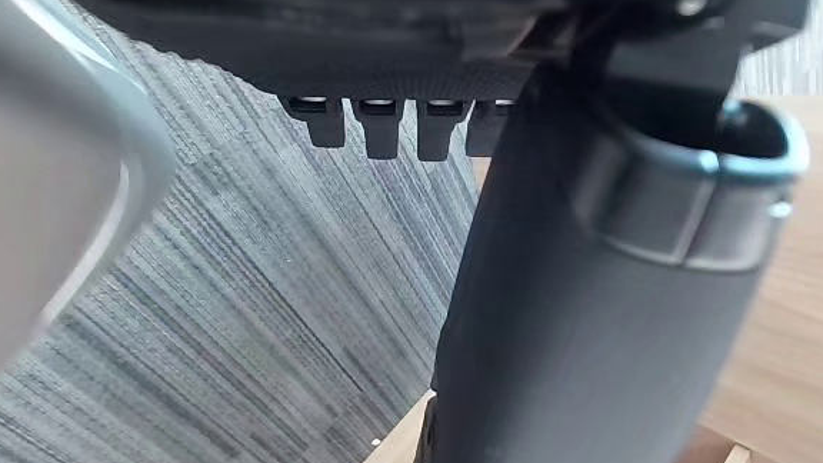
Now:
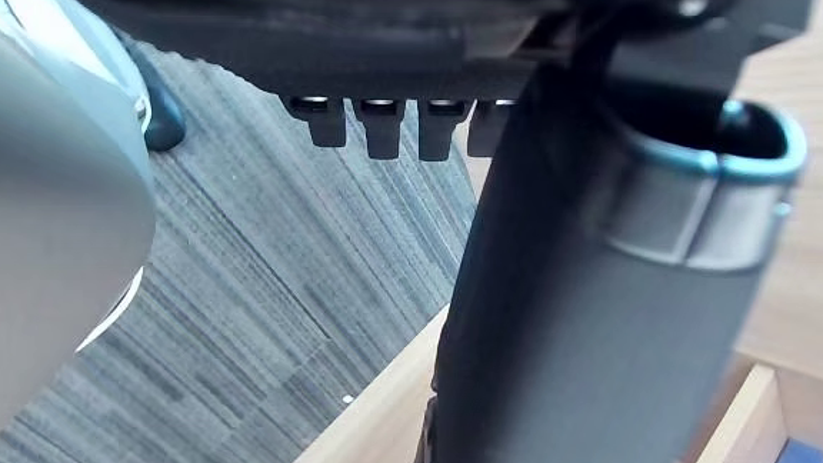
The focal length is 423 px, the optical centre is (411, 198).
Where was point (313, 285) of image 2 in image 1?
[351, 346]
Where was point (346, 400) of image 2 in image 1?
[374, 443]
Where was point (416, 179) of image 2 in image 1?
[442, 245]
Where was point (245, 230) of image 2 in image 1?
[295, 306]
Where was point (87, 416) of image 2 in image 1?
out of view
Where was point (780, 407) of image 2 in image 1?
out of view
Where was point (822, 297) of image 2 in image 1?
[794, 411]
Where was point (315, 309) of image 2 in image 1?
[351, 367]
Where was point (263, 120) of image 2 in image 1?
[315, 208]
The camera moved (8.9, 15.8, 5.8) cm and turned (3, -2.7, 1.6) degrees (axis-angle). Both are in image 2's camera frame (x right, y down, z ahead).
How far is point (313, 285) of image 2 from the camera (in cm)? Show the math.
Same point in image 1: (351, 346)
Lens distortion: small
With the camera's turn undone = (351, 346) rotated by (-3, 2.7, -1.6) degrees = (375, 372)
Shift in y = 372 - 285 = 87 px
Pixels from centre = 372 - 198 = 174 px
Depth = (focal length · move down - pixels from centre · move ahead) / shift = (423 · 15.8 - 174 · 5.8) / 87 = (6683.4 - 1009.2) / 87 = 5674.2 / 87 = 65.2 cm
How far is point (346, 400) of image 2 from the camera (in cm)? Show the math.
Same point in image 1: (374, 443)
Lens distortion: small
With the camera's turn undone = (374, 443) rotated by (-3, 2.7, -1.6) degrees = (401, 474)
Shift in y = 474 - 400 = 74 px
Pixels from centre = 474 - 198 = 276 px
Depth = (focal length · move down - pixels from centre · move ahead) / shift = (423 · 15.8 - 276 · 5.8) / 74 = (6683.4 - 1600.8) / 74 = 5082.6 / 74 = 68.7 cm
